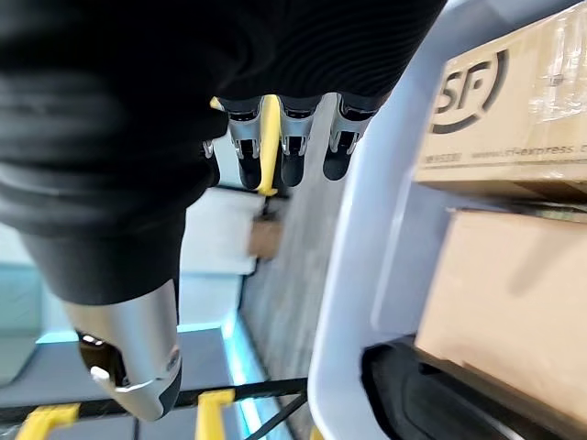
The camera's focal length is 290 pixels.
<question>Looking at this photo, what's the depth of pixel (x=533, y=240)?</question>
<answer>I'd estimate 26.4 cm.</answer>
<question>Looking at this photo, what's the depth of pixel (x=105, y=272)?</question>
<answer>I'd estimate 5.6 cm.</answer>
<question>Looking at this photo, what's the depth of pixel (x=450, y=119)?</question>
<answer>I'd estimate 28.9 cm.</answer>
